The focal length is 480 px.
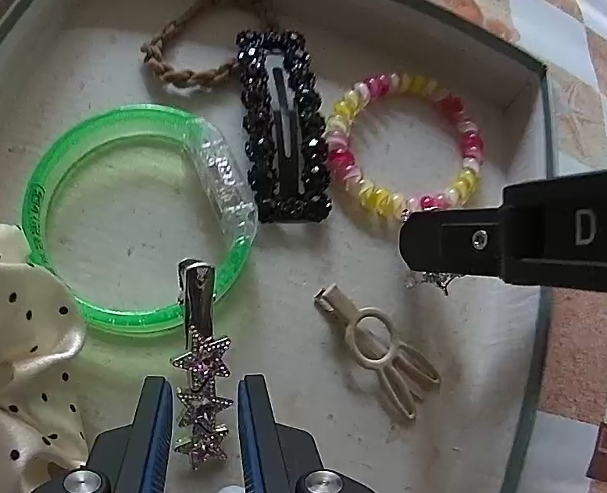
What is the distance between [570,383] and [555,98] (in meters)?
0.149

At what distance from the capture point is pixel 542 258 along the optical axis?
9.0cm

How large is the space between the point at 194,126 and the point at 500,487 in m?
0.153

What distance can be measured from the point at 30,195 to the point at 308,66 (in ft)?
0.365

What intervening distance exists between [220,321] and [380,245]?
0.063 meters

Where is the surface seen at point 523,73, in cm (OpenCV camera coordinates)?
(10.2, -7.7, 19.2)

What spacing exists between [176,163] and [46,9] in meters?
0.085

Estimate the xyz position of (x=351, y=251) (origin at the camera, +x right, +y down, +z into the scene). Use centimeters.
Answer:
(1.7, 0.2, 17.0)

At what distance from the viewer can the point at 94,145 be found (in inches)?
6.11

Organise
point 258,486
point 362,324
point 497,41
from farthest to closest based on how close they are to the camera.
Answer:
point 497,41 > point 362,324 > point 258,486

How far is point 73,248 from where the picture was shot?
0.480ft

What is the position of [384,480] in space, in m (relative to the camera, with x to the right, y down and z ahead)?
(0.031, 0.078, 0.149)

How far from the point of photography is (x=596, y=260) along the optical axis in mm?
78

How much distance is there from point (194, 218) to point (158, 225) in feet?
0.041

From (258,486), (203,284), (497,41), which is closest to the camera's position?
(258,486)

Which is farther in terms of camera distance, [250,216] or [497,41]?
[497,41]

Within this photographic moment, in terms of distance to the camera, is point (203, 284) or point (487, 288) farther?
point (487, 288)

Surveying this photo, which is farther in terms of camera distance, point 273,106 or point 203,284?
point 273,106

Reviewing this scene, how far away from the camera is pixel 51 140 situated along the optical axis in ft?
0.517

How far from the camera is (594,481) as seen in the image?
6.79 inches

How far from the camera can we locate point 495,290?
18.2 centimetres

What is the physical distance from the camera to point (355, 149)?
183 millimetres

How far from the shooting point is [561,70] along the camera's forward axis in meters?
0.244
